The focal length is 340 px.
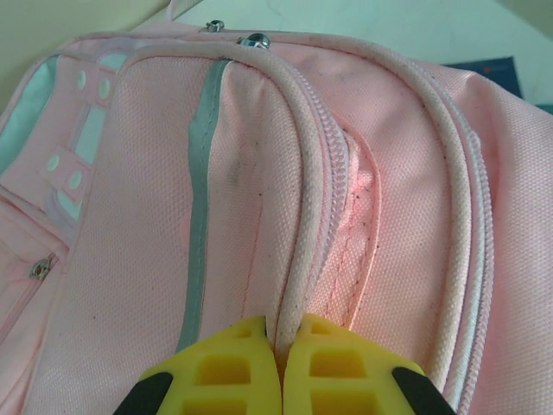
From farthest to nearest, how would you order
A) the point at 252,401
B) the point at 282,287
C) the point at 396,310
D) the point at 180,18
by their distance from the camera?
the point at 180,18, the point at 396,310, the point at 282,287, the point at 252,401

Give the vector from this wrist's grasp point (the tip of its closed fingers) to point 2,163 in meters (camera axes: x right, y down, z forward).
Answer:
(-0.238, -0.072, 0.196)

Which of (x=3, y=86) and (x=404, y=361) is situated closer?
(x=404, y=361)

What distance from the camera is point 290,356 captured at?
2.66 inches

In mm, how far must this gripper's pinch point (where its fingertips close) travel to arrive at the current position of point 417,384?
42

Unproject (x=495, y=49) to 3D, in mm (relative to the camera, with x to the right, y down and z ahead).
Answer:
(288, -207, 443)

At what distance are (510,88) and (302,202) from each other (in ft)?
1.50

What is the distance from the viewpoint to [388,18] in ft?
1.45

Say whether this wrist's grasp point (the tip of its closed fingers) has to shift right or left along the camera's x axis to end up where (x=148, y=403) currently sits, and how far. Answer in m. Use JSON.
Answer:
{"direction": "left", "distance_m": 0.022}

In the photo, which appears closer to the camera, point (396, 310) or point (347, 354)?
point (347, 354)

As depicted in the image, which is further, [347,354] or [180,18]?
[180,18]

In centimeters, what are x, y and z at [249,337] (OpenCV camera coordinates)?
(-0.6, 2.9, 7.6)

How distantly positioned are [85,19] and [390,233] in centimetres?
40.4

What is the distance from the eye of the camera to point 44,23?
0.33 m

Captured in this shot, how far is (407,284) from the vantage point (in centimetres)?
10.8

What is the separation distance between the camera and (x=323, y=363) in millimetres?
70

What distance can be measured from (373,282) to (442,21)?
18.75 inches

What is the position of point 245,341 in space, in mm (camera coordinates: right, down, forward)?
(-7, 30, 75)

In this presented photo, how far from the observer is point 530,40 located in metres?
0.45

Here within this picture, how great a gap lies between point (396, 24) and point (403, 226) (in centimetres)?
42.5

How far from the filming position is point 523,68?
0.44 meters

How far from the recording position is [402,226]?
0.11m

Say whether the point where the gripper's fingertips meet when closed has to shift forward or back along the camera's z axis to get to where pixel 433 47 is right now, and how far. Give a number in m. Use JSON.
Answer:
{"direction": "forward", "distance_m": 0.342}

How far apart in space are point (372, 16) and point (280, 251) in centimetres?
46.0

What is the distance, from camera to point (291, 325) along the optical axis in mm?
77

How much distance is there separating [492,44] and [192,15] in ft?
1.29

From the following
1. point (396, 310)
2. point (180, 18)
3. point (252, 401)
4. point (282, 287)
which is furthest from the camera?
point (180, 18)
